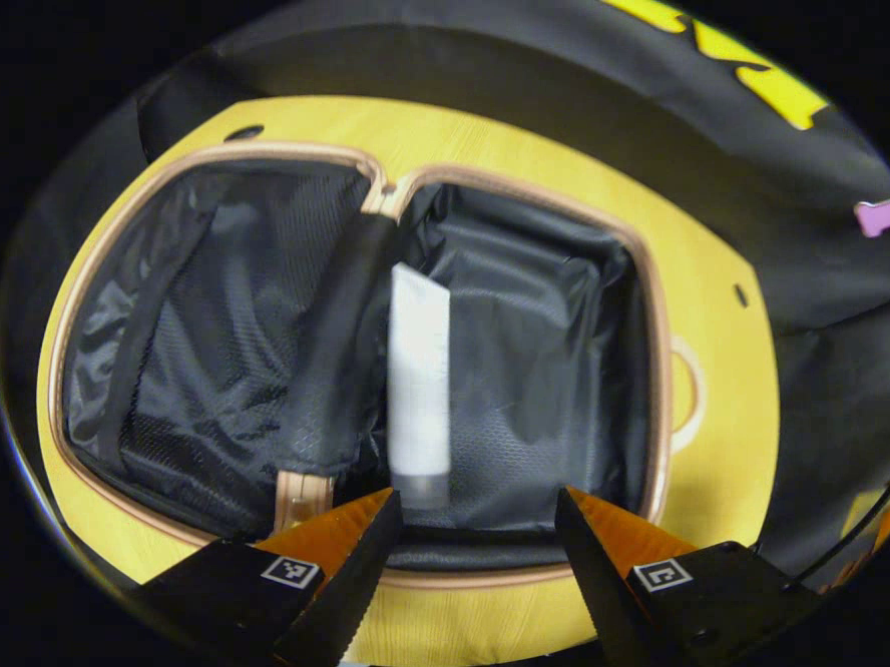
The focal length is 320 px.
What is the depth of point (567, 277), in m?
0.277
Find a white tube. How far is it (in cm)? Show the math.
Location: (421, 298)
Endpoints: (388, 386), (448, 386)
Size in the image = 448 - 388 = 60 px
Actual size ≈ 3.8 cm
Depth = focal length * actual size / size in the image = 320 * 3.8 / 60 = 20.3 cm
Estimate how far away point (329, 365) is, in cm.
14.4
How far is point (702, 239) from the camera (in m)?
0.436
